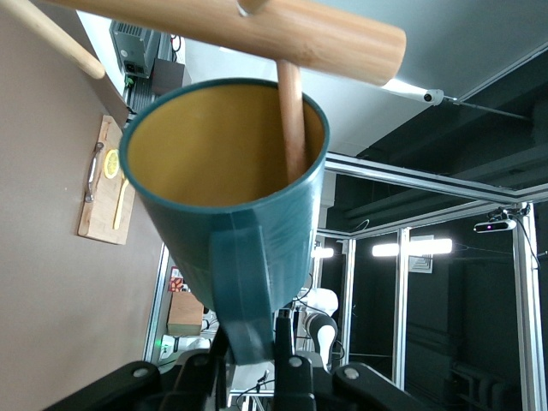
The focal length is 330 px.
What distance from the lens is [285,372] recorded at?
0.110 meters

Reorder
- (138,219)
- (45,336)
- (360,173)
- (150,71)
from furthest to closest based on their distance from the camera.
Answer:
(138,219), (360,173), (150,71), (45,336)

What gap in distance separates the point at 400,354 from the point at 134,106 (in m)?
1.402

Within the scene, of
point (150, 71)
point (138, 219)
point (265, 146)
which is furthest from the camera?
point (138, 219)

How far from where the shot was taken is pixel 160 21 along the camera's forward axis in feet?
0.389

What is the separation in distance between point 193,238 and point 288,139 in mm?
61

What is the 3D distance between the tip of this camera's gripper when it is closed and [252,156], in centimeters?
8.9

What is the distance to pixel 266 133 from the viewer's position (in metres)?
0.160

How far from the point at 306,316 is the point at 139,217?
70.6 centimetres

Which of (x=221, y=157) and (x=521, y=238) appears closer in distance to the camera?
(x=221, y=157)

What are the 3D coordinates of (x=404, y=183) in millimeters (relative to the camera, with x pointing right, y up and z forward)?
(369, 74, 956)

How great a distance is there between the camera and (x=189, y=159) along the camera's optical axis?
16.0 cm

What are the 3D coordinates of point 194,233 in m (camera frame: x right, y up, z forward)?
(-0.026, -0.008, 0.106)

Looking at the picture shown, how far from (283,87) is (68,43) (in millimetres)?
120

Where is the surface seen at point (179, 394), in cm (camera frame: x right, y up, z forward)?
(-2.8, -5.2, 9.3)

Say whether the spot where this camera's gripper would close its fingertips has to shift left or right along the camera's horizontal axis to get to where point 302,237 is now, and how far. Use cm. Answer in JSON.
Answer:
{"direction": "right", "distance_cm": 2.0}

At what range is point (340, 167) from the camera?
0.894 metres

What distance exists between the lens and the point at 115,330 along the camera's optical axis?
1036 millimetres

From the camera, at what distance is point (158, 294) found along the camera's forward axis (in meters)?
1.787

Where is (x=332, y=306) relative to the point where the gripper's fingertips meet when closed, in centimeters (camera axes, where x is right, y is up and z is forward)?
(22.4, -30.8, 110.1)

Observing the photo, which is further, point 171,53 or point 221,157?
point 171,53

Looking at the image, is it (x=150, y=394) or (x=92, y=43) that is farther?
(x=92, y=43)

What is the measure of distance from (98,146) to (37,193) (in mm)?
223

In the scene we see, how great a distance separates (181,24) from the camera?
0.119 meters

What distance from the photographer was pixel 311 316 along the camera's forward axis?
1222mm

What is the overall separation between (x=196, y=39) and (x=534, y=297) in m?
1.127

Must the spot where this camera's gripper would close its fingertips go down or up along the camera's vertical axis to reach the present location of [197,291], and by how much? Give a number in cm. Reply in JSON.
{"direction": "up", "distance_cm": 2.8}
